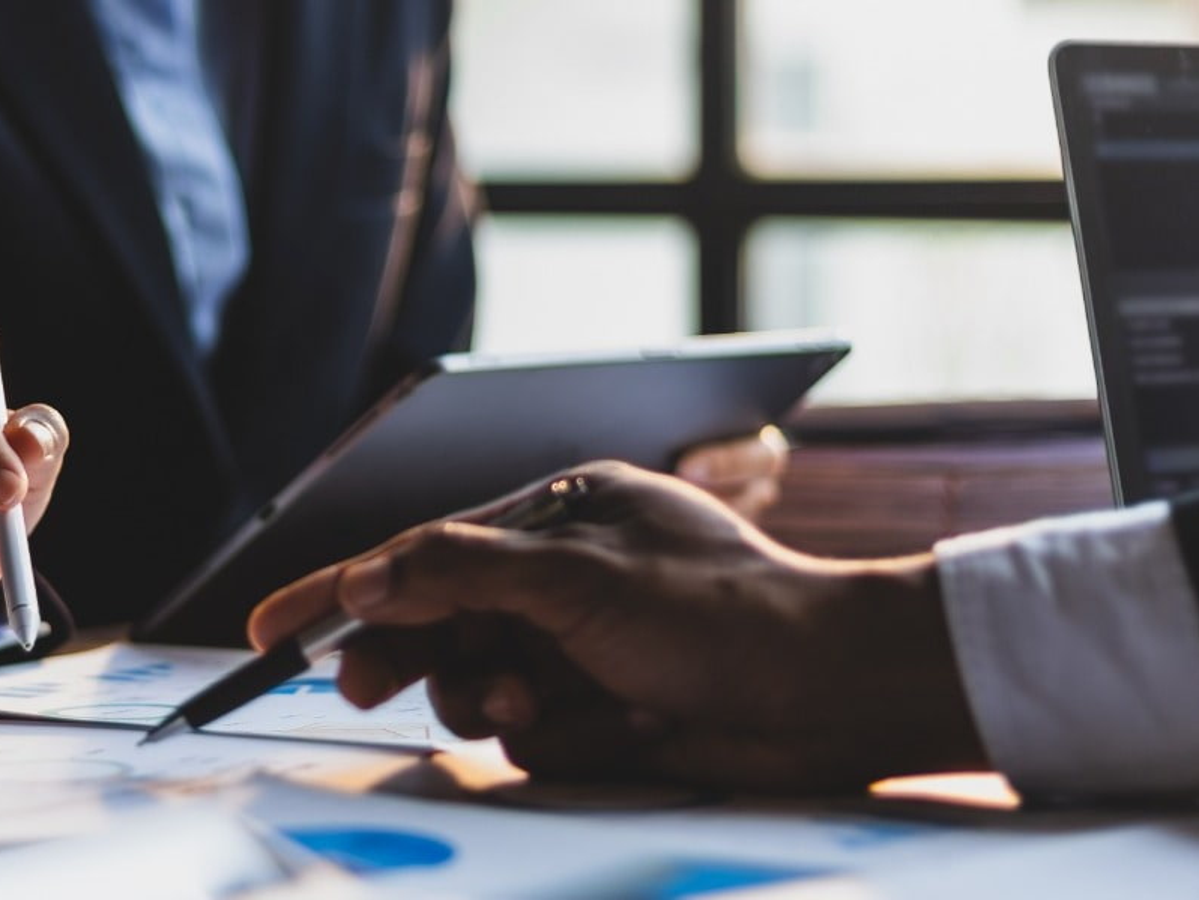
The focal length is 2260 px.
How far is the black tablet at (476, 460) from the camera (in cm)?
120.6
